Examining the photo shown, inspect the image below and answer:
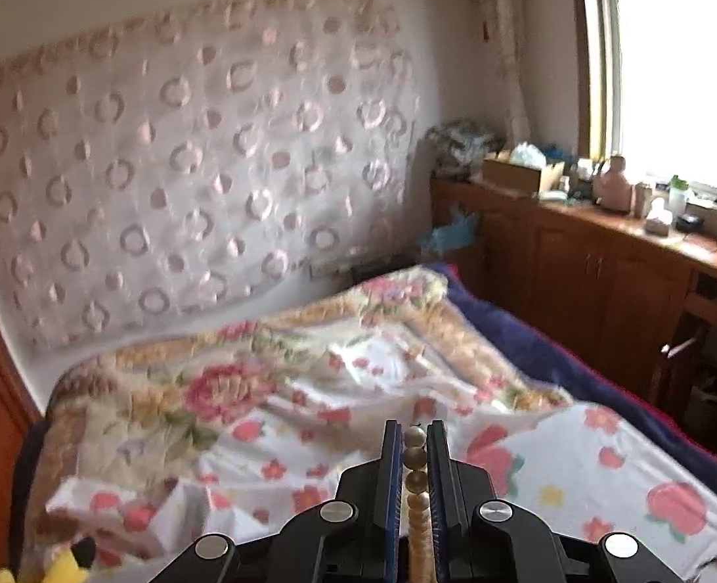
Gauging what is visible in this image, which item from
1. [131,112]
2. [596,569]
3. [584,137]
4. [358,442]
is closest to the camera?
[596,569]

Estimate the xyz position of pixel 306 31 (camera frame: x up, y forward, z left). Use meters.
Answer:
(1.260, 1.657, 0.294)

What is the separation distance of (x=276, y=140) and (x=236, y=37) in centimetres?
57.3

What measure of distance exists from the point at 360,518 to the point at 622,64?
83.61 inches

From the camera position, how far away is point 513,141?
1897 mm

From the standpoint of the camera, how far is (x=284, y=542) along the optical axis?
67 millimetres

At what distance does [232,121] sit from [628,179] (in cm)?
173.4

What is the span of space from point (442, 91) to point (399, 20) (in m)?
0.481

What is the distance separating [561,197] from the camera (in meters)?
1.555

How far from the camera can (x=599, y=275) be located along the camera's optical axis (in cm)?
132.2

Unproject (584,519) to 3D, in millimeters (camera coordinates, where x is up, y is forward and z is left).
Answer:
(-222, 304, -217)

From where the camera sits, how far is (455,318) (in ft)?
3.937

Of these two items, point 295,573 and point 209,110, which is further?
point 209,110

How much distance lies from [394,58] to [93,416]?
6.625 feet

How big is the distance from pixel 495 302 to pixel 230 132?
5.027 feet

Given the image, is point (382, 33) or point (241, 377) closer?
point (241, 377)

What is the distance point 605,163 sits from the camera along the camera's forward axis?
1411 millimetres

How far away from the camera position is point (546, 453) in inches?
15.48

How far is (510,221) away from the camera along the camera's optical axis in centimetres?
172.1

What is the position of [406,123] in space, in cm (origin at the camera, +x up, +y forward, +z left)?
(90.4, 202.6, -23.0)

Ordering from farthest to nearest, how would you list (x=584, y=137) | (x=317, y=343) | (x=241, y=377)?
(x=584, y=137)
(x=317, y=343)
(x=241, y=377)

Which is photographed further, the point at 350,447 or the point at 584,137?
the point at 584,137

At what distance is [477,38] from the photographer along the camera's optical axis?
197.2 centimetres
